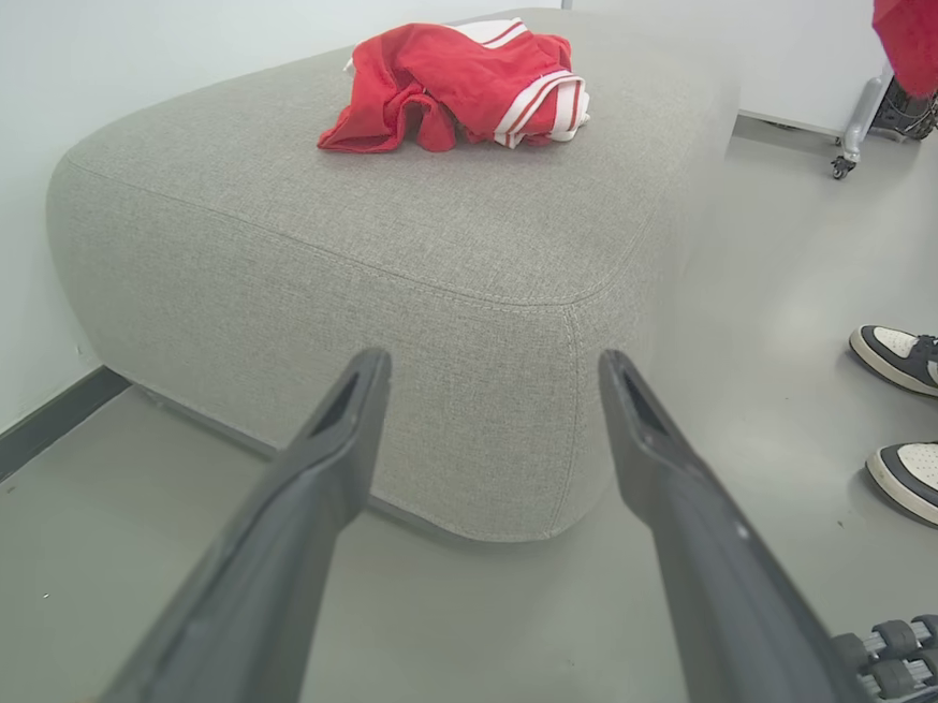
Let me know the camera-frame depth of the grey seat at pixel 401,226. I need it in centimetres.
roughly 36.3 centimetres

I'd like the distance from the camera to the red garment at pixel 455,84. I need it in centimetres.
roughly 38.8 centimetres

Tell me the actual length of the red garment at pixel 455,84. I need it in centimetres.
roughly 18.2 centimetres

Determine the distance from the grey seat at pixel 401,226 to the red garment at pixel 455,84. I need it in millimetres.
roughly 122 millimetres

